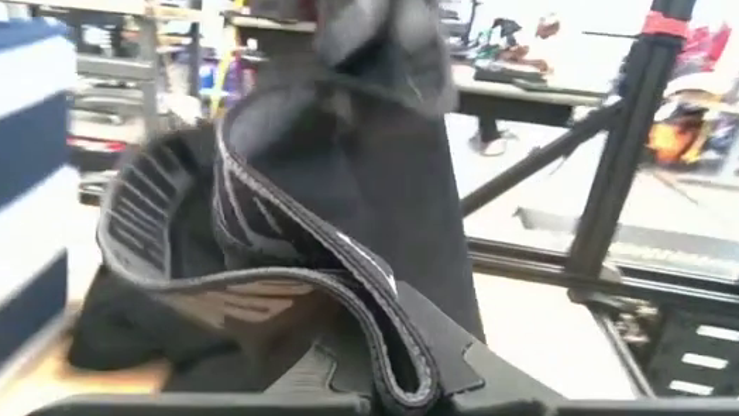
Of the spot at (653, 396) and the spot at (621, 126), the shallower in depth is the spot at (653, 396).
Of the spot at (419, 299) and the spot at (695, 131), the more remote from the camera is the spot at (695, 131).
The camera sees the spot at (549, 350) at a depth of 48.5 centimeters.
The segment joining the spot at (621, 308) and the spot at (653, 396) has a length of 17.6 centimeters.
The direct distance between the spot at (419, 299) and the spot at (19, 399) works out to 39.0 centimeters.
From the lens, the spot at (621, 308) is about 59.4 centimeters away.
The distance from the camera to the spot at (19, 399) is 32.9 centimeters.
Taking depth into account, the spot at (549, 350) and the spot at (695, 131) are 432.3 centimeters apart.
